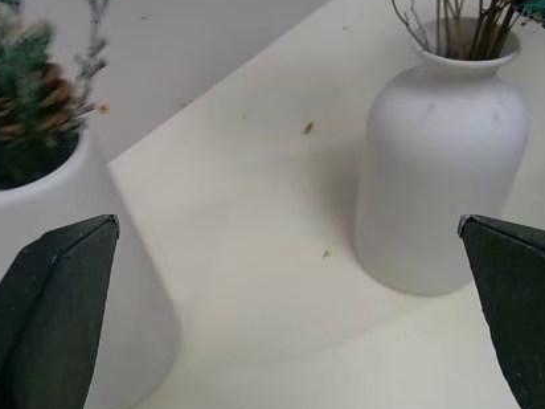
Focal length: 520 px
* **the table at pixel (277, 314) distance from pixel (367, 317):** 4.9 cm
* **pixel (27, 197) or the table at pixel (277, 314) in front:** Pixel (27, 197)
* **farther item, pixel (323, 5) vs pixel (367, 317):** Pixel (323, 5)
* **pixel (324, 311) range from camera:** 28.9 cm
* **range to pixel (421, 171):** 24.6 cm
* **pixel (307, 158) camera range:** 38.0 cm
* **pixel (401, 315) z-depth:** 28.6 cm
* **estimated 3D distance, pixel (401, 315) to pixel (421, 171):** 8.5 cm
